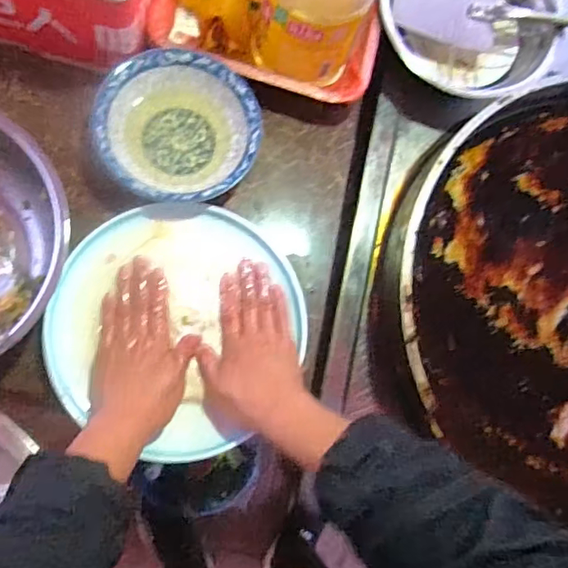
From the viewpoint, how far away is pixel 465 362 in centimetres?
63.2

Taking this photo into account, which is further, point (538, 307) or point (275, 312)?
point (538, 307)

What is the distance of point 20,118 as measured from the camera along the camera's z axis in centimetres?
59.1

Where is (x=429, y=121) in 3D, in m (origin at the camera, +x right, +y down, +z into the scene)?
(0.187, -0.211, 0.703)

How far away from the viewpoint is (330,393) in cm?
63.4

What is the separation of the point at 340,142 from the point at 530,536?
0.46m

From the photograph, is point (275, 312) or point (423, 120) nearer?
point (275, 312)

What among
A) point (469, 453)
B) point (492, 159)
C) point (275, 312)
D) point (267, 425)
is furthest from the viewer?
point (492, 159)

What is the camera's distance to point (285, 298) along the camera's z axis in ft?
1.86

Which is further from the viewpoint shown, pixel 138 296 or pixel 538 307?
pixel 538 307

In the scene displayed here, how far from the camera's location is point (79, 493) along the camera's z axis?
364 millimetres

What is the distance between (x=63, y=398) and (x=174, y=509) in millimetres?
606

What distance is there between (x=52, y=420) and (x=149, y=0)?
17.98 inches

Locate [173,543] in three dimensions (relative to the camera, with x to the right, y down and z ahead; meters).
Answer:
(-0.211, 0.489, 1.018)

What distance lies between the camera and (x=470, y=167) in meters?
0.66

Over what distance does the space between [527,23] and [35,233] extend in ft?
2.19

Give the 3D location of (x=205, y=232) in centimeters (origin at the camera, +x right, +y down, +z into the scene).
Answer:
(-8.4, -5.5, 56.9)

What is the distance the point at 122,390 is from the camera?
0.48 m

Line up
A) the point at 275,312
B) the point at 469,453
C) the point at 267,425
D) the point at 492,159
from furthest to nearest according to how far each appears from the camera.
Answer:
the point at 492,159 > the point at 469,453 > the point at 275,312 > the point at 267,425

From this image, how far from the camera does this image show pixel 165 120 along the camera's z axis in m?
0.60

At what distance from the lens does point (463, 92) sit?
2.132ft

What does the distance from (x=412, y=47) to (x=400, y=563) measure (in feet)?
1.92

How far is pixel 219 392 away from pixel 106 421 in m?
0.11
